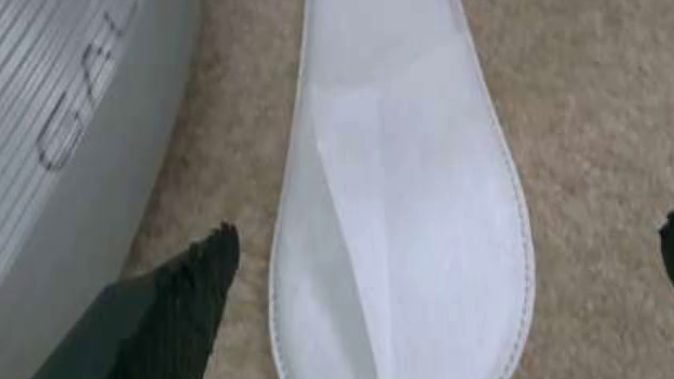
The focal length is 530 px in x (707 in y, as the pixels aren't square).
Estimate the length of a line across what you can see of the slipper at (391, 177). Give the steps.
Actual span: about 10.7 cm
Edges: (284, 177), (519, 177)
Span in pixels = 519 - 284 = 235 px
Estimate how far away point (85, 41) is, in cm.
19.1
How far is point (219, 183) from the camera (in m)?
0.267
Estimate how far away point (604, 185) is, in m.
0.219
